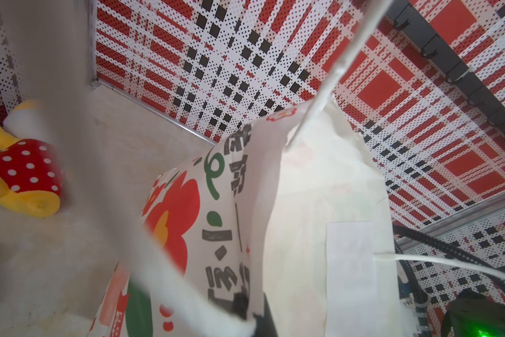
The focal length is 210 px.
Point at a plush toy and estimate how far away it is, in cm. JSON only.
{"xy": [19, 180], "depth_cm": 28.2}
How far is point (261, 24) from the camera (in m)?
0.442
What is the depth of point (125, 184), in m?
0.411
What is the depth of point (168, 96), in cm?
57.7
